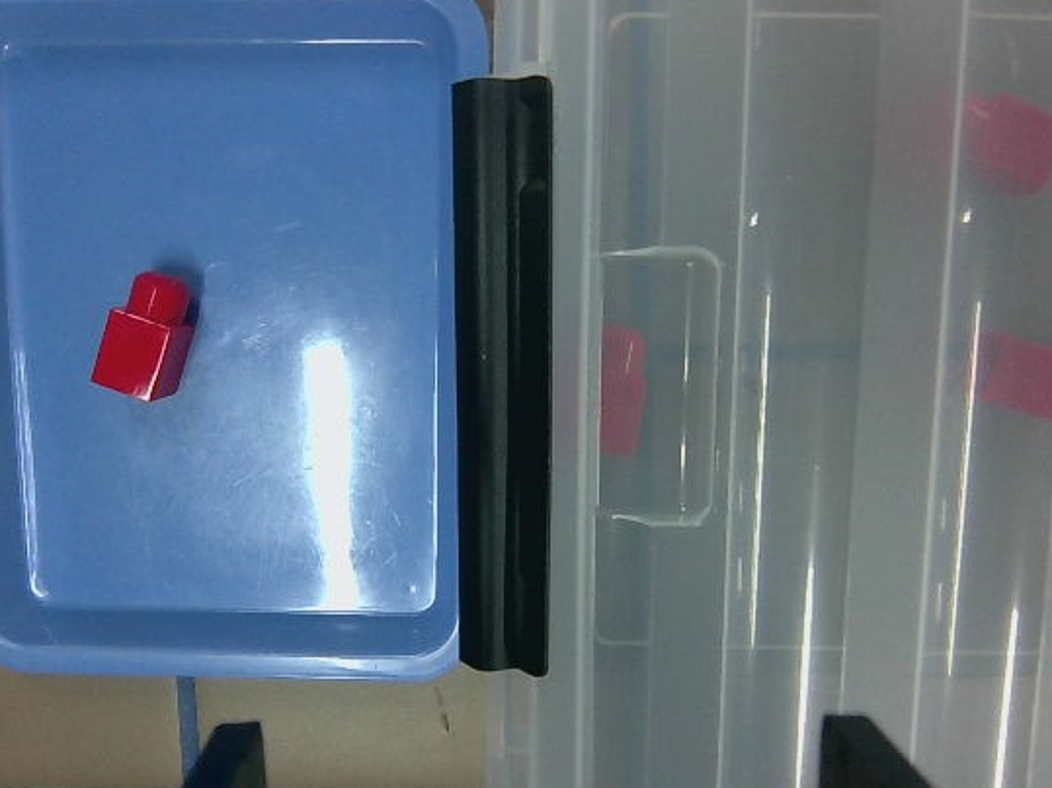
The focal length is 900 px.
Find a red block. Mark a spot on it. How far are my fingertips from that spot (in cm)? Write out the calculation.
Where the fingertips would meet: pixel (536, 737), depth ~ 16.0 cm
Red block: pixel (145, 340), depth ~ 41.9 cm
Ahead = object depth - fingertip depth = 41.9 - 16.0 = 25.9 cm
Right of the fingertips ~ -16.1 cm
Down from the fingertips ~ -9.1 cm
Distance = sqrt(ahead**2 + right**2 + down**2) = sqrt(25.9**2 + (-16.1)**2 + (-9.1)**2) = 31.8 cm
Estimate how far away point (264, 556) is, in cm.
46.4
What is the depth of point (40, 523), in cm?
46.7
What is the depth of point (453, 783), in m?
0.478
